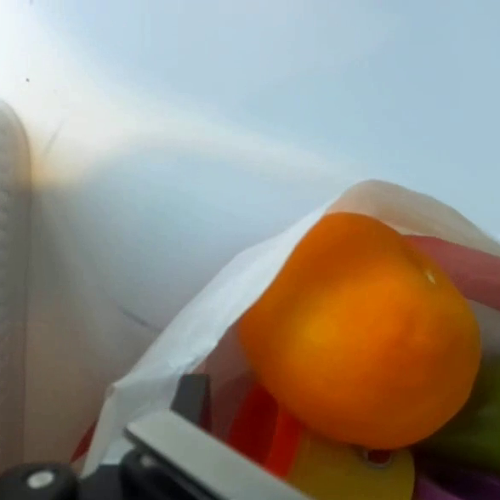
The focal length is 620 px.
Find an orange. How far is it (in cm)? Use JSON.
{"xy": [359, 328], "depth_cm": 16.6}
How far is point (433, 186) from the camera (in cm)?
24.3
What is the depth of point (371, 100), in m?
0.24
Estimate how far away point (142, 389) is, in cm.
16.4
